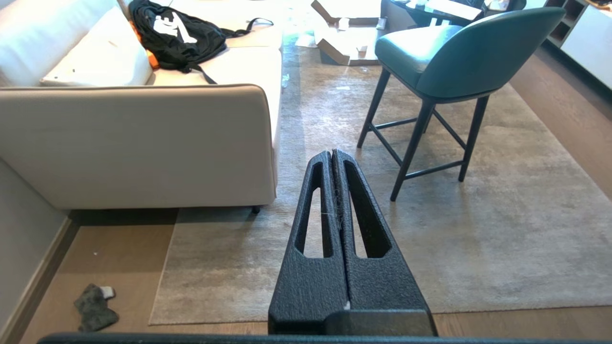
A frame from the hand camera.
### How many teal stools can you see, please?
One teal stool

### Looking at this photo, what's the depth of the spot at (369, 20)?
2.5 m.

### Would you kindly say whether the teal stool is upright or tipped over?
Upright

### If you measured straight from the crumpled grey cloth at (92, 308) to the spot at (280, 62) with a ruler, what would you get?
1.2 m.

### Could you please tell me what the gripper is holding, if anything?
The gripper isn't holding anything.

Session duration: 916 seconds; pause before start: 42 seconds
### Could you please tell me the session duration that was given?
The session duration was 916 seconds.

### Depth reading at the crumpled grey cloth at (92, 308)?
1.0 m.

